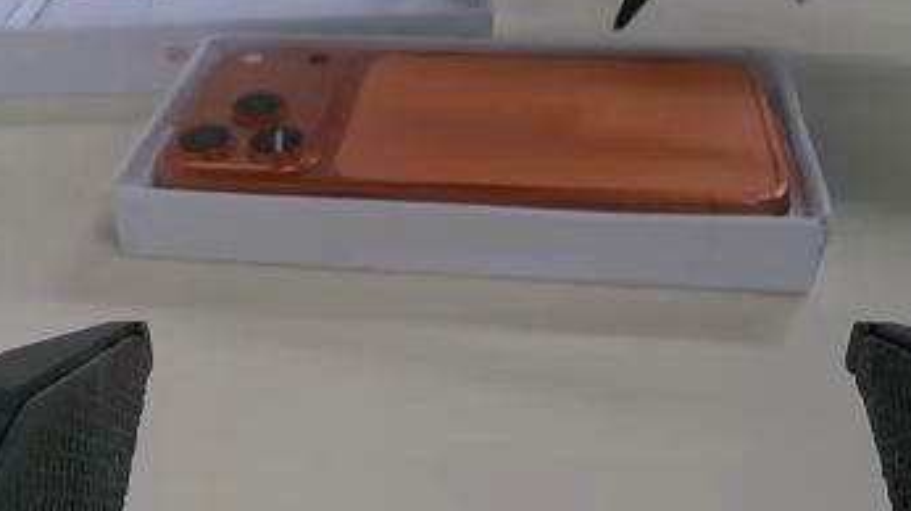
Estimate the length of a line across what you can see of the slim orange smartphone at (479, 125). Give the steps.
Actual size: about 15.6 cm
Edges: (183, 112), (780, 140)
Apparent size = sqrt((780 - 183)^2 + (140 - 112)^2) = 598 px
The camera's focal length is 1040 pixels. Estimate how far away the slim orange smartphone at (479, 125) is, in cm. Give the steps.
Depth = focal length * actual size / apparent size = 1040 * 15.6 / 598 = 27.1 cm
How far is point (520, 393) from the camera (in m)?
0.220
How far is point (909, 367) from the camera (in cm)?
9.2
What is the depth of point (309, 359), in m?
0.232
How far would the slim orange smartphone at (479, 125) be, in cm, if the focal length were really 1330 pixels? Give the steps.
Depth = focal length * actual size / apparent size = 1330 * 15.6 / 598 = 34.7 cm
